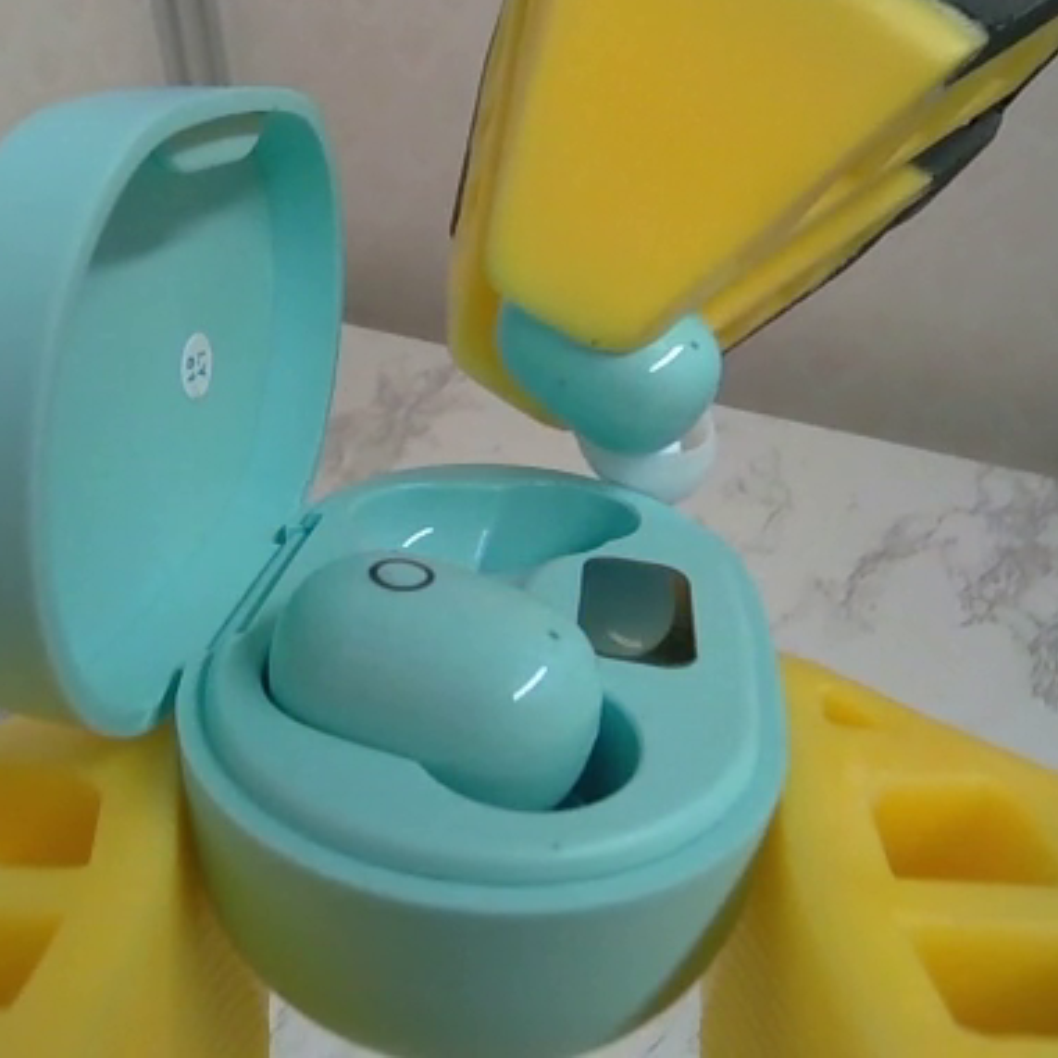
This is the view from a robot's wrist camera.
<question>A lid slides in horizontally and hides the empty socket only after hiding the glossy mint-teal pebble-shaped seated earbud at column 426, row 687. From which side of the image does it enter: right or left?</question>
<answer>left</answer>
<question>Sweeping the held earbud at column 626, row 384 closer to the glossy mint-teal pebble-shaped seated earbud at column 426, row 687: fingers go on which side of the held earbud at column 626, row 384, right or left, in the camera view?</question>
<answer>right</answer>
<question>If you crop this photo from the bottom edge upward, is the empty socket the last of the two to be cut away, compared with the held earbud at column 626, row 384?</question>
<answer>no</answer>
